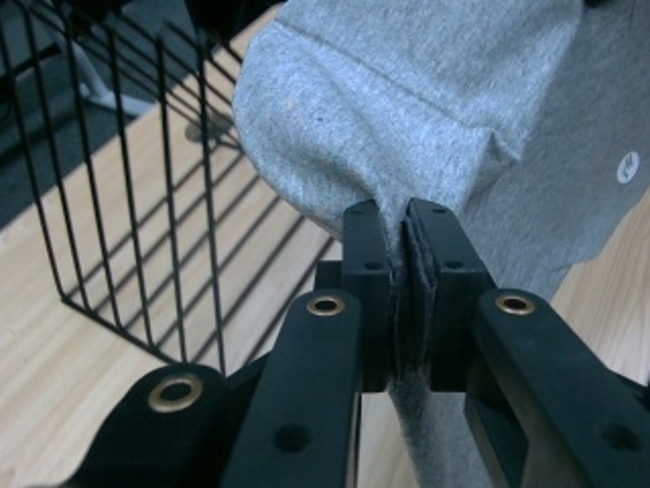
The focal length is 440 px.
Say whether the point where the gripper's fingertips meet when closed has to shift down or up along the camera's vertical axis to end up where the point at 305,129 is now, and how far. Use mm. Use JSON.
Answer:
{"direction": "up", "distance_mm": 42}

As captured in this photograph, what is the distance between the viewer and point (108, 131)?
156.6 centimetres

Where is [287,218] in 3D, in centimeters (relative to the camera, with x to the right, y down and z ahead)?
(-2.9, -2.0, 35.8)

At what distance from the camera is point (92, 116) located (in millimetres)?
1640

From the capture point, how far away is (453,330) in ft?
0.275

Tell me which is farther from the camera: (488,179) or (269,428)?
(488,179)

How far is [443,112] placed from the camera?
6.35 inches

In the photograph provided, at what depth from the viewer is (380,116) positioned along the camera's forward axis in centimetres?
15.6

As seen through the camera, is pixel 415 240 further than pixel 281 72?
No

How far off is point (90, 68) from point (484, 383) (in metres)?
1.813

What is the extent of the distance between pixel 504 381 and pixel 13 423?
330 mm

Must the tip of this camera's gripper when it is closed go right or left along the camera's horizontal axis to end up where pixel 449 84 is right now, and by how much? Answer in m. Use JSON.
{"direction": "right", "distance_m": 0.027}

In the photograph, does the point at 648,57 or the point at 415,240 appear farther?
the point at 648,57

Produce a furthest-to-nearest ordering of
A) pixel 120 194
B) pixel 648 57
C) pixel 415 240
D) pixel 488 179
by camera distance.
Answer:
pixel 120 194 → pixel 648 57 → pixel 488 179 → pixel 415 240

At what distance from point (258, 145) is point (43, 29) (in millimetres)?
1699

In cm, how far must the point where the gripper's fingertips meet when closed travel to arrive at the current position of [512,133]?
8.5

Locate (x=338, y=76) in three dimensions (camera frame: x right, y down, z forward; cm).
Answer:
(0.5, -6.3, 16.5)

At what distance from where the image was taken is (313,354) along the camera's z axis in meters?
0.064

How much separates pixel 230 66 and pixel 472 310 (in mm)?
520

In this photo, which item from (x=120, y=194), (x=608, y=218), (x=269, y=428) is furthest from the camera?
(x=120, y=194)

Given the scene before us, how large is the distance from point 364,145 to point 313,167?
1.9cm

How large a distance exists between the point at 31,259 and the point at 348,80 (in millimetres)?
334

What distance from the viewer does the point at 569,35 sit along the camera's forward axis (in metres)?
0.161

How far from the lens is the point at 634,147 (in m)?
0.213

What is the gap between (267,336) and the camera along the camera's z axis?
29.5cm

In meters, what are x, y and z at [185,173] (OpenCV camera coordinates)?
(-0.125, -0.064, 0.411)

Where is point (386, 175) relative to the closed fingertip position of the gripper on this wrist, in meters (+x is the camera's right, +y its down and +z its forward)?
(-0.002, -0.026, 0.017)
